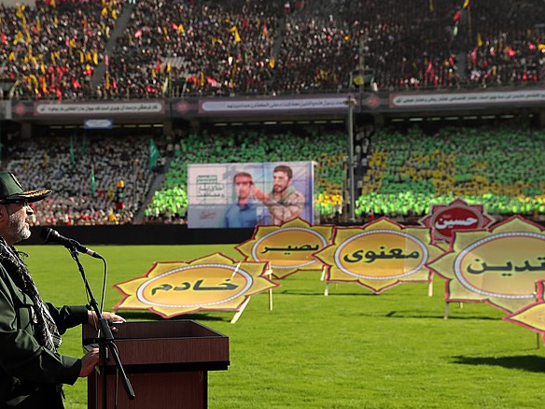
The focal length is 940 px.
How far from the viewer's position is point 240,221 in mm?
43348

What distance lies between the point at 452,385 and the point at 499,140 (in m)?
46.6

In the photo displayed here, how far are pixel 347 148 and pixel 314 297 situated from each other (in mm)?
36243

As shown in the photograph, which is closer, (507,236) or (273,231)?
(507,236)

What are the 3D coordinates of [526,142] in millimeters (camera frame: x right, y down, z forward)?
(14505, -3542, 54344)

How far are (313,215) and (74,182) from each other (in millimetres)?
18993

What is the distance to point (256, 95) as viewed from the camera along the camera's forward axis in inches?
2173

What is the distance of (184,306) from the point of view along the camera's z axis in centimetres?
1531

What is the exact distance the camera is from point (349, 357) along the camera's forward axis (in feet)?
39.6

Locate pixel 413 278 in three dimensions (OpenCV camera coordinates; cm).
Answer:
(290, 152, 1943)

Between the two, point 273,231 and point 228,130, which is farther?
point 228,130

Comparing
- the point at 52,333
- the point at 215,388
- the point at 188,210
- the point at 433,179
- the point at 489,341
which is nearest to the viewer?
the point at 52,333

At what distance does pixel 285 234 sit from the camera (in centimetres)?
2334

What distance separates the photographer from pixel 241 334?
1417cm

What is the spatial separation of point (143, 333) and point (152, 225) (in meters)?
40.3

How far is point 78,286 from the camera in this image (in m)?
22.2

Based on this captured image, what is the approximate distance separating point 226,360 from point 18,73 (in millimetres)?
58345

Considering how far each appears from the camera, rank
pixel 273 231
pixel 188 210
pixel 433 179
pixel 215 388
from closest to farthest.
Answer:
1. pixel 215 388
2. pixel 273 231
3. pixel 188 210
4. pixel 433 179

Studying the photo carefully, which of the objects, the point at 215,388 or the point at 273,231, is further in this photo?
the point at 273,231

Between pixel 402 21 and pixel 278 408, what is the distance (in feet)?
181

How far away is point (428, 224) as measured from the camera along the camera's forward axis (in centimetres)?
3139

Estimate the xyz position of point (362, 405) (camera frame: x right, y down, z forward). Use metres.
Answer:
(0.87, 1.95, 9.16)

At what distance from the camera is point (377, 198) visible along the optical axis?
169 ft
